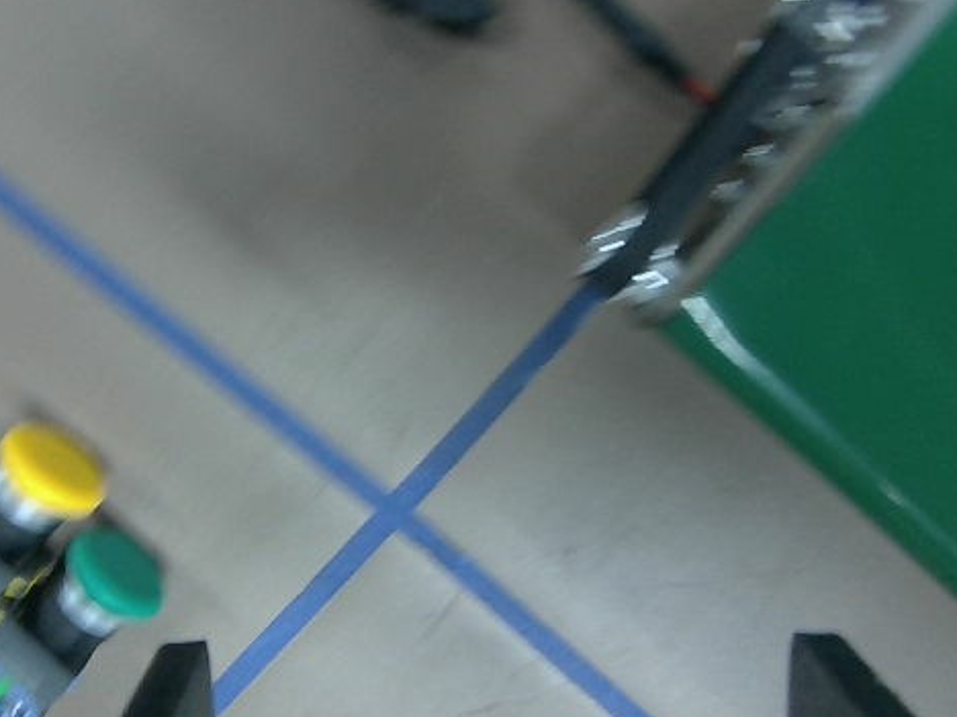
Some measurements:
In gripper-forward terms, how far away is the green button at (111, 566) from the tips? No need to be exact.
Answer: 16 cm.
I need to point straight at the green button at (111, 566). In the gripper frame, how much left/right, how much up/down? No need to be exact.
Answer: Left by 12 cm / down by 5 cm.
